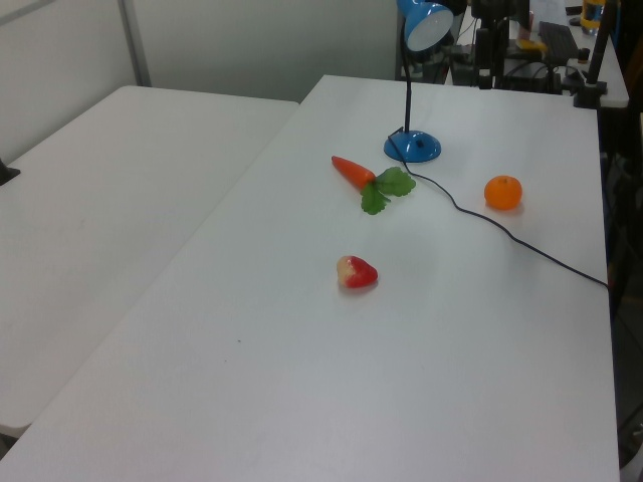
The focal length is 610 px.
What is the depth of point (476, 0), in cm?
100.2
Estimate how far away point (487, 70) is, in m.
1.022
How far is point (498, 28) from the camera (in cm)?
102.6
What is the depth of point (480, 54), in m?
1.025
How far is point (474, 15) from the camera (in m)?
1.017
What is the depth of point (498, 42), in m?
1.017
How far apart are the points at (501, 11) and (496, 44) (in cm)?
5.2
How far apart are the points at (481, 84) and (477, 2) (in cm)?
13.2
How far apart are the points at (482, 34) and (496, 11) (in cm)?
4.6
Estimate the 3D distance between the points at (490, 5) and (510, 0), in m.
0.033
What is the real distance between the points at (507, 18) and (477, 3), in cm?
10.4
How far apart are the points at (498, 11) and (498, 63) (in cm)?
12.9
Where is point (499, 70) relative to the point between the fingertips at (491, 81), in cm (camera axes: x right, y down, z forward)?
2.2, -2.7, 2.8
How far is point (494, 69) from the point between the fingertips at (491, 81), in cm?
4.5
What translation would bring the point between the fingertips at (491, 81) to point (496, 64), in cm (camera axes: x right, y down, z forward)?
1.6, -3.7, 2.5
